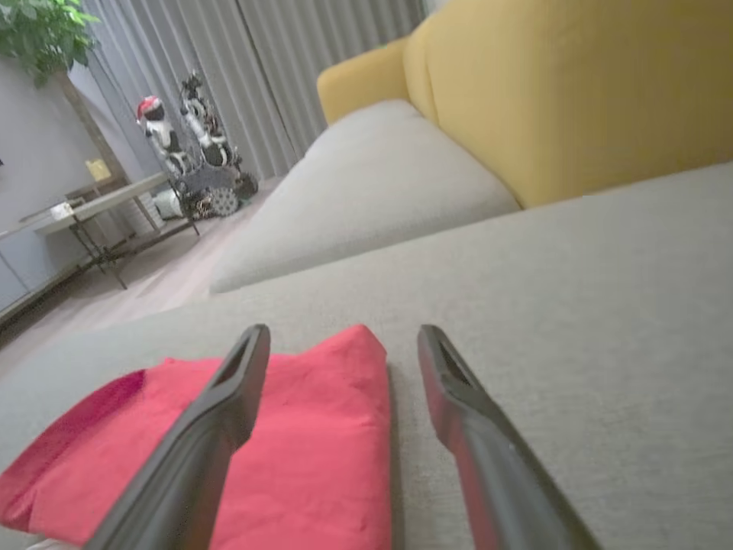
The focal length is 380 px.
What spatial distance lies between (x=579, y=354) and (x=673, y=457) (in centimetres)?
6.6

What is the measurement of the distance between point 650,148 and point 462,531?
1.755 ft

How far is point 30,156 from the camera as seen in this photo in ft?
8.296

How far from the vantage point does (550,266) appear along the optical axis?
0.294 meters

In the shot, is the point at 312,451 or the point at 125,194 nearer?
the point at 312,451

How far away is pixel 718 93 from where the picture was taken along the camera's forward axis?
464 mm

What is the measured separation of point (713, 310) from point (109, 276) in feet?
9.292

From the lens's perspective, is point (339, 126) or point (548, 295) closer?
point (548, 295)

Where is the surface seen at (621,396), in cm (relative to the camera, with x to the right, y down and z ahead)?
(12.2, 5.8, 18.3)

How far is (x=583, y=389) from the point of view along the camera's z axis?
0.192 m

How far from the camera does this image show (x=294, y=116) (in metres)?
3.524

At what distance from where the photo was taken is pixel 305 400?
19.1cm

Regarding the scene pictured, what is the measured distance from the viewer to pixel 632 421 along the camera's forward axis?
0.561 feet

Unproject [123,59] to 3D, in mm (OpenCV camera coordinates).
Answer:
(-2177, -1940, 3322)

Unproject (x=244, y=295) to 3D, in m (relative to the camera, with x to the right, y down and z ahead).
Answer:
(-0.146, 0.024, 0.444)

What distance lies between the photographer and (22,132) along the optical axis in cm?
250.2

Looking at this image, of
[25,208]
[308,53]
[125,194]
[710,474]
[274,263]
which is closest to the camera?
[710,474]

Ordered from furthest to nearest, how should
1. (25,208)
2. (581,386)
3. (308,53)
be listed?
(308,53) > (25,208) > (581,386)

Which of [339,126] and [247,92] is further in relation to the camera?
[247,92]

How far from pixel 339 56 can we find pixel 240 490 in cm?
371.9

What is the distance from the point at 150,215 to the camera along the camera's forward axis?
10.143 feet

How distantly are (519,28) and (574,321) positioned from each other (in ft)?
1.443

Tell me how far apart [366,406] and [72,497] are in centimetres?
16.4
